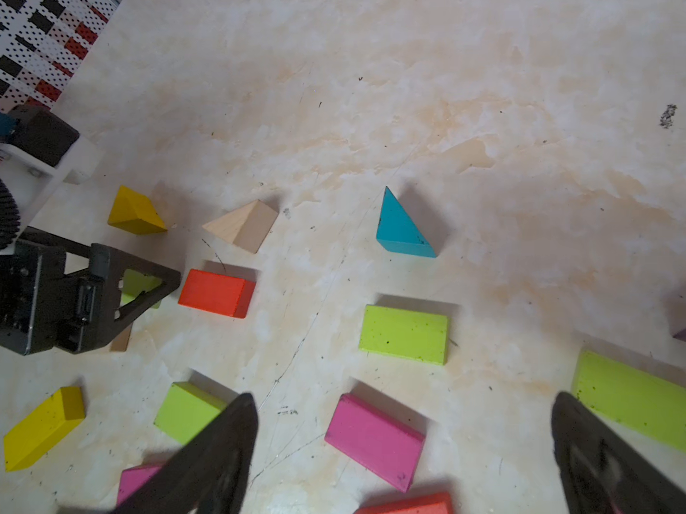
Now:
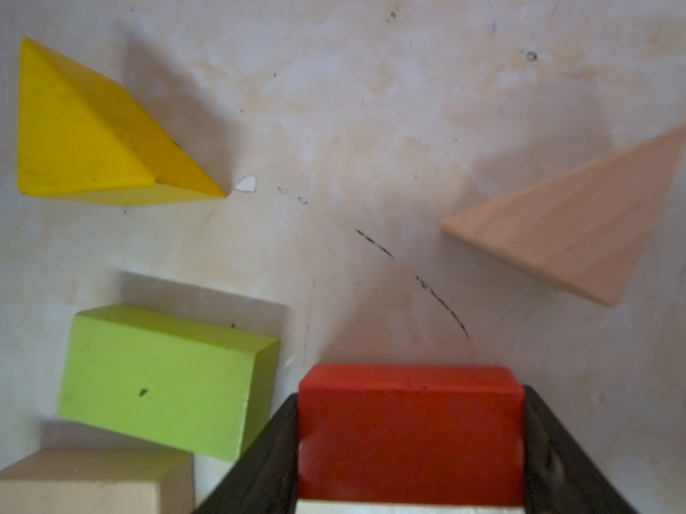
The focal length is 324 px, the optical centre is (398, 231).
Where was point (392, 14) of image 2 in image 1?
[226, 172]
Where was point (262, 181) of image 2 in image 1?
[178, 224]
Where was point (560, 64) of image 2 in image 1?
[268, 186]
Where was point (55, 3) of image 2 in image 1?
[135, 172]
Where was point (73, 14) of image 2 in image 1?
[139, 175]
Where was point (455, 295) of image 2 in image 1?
[224, 258]
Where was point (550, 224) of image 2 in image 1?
[222, 224]
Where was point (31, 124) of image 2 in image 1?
[114, 206]
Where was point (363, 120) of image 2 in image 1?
[211, 204]
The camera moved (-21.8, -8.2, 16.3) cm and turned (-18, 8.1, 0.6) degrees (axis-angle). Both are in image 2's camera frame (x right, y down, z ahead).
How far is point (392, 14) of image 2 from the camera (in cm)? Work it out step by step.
In image 1: (226, 172)
Lens distortion: small, but non-square pixels can throw off triangulation
Estimated depth ~ 10.7 cm
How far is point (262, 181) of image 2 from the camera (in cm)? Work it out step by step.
In image 1: (178, 224)
Lens distortion: small
Without the rotation = (178, 224) rotated by (18, -8.1, -0.6) degrees = (85, 113)
Disparity in x = 85 - 262 = -177 px
Pixels from centre = 85 - 398 = -313 px
Depth = (focal length * move right - pixels from centre * move ahead) / disparity = (324 * (-21.8) - (-313) * 16.3) / (-177) = (-7063.2 - (-5101.9)) / (-177) = -1961.3 / (-177) = 11.1 cm
